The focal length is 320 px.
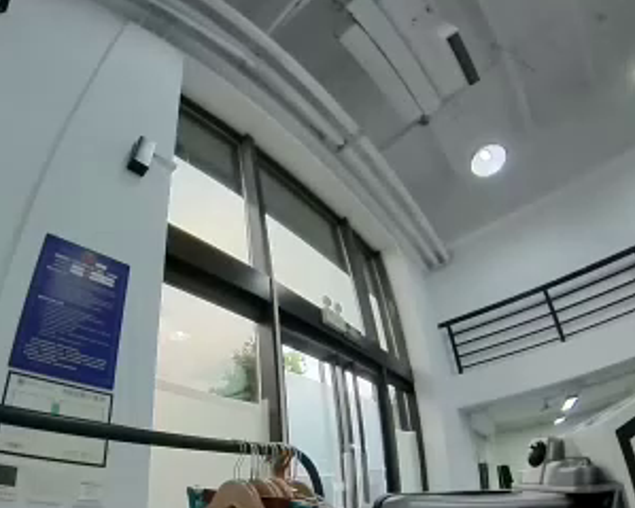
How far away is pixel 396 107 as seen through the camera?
4311mm

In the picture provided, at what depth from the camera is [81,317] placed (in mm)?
727

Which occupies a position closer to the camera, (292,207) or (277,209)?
(277,209)

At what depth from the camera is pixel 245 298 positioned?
1.95 meters

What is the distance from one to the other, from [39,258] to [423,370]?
4440mm

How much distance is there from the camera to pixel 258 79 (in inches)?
125.35

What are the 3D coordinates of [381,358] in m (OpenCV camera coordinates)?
(0.690, 1.020, 3.346)

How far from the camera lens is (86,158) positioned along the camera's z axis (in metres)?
1.07

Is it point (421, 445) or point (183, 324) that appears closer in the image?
point (183, 324)

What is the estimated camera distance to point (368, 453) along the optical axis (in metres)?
2.48

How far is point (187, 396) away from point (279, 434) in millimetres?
603

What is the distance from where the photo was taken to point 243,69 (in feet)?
10.03

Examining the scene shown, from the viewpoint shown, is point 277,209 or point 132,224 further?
point 277,209

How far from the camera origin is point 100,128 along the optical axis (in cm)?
124.4

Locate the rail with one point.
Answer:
(35,411)

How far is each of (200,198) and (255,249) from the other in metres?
0.54

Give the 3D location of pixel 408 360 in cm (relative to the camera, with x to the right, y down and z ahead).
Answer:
(128.5, 134.8, 440.7)

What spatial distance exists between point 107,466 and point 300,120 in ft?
12.13
